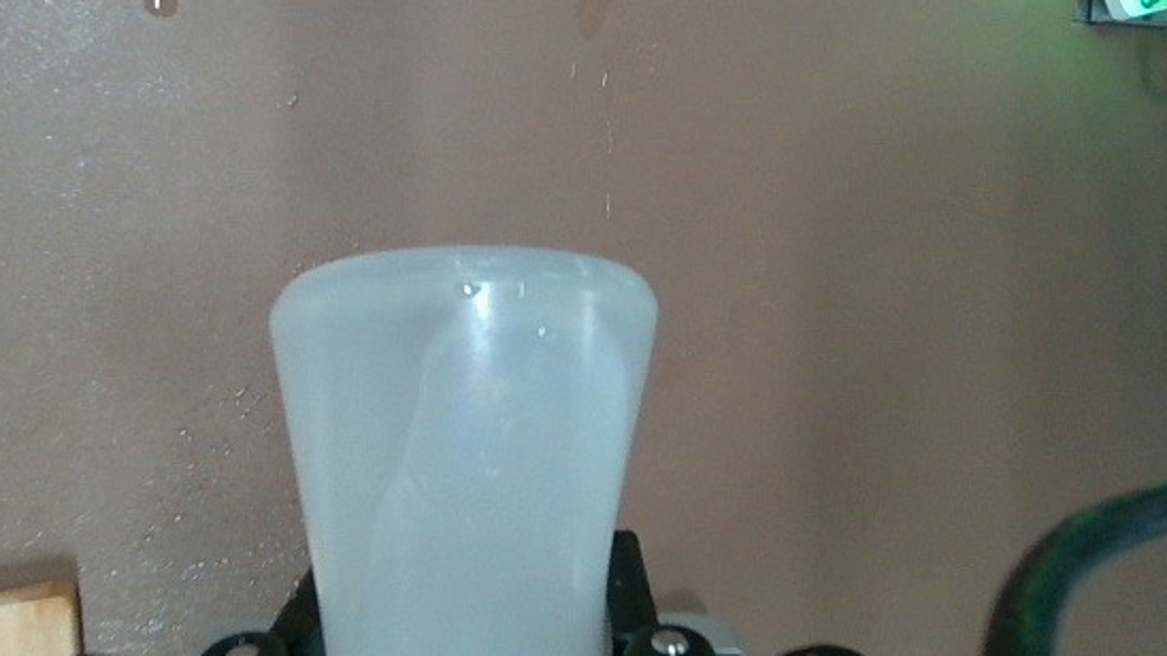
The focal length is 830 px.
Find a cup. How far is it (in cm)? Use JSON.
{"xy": [461, 384], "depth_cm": 12.0}
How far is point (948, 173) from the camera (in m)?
0.51
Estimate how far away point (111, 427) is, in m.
0.34
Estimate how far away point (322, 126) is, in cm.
35.8
